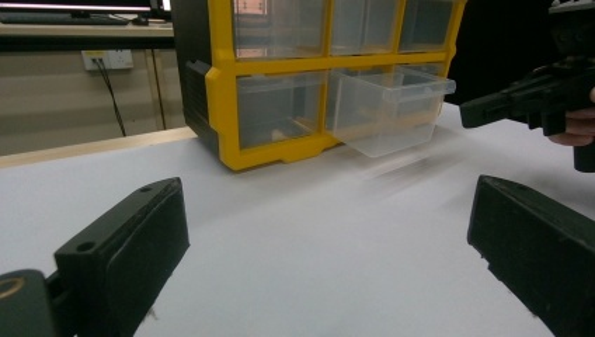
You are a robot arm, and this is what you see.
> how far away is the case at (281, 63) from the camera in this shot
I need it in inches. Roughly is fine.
Around 13 in.
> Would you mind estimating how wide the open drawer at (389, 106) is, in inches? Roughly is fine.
roughly 5 in
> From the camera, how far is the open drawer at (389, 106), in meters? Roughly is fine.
Around 0.31 m.
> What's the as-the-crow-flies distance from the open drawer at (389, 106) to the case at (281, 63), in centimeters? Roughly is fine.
Best guess: 12 cm.
